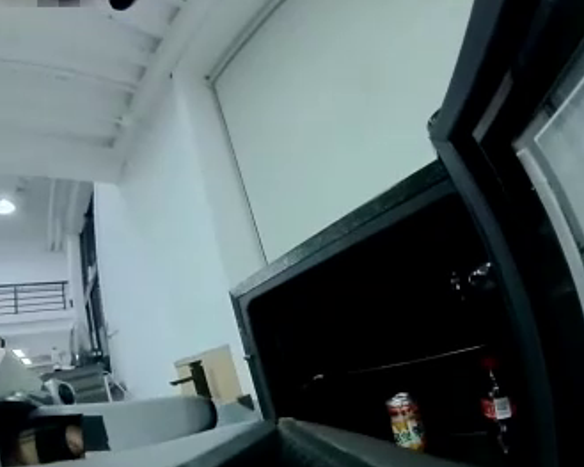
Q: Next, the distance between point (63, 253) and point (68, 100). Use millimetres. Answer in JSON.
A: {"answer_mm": 5050}
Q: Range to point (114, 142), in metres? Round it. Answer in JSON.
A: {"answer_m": 2.21}
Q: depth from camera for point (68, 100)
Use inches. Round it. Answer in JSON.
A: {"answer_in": 67}
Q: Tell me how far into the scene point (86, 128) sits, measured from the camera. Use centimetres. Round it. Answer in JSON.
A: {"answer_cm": 197}
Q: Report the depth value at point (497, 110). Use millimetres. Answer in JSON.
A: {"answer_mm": 131}
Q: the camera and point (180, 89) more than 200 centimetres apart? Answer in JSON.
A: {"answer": false}
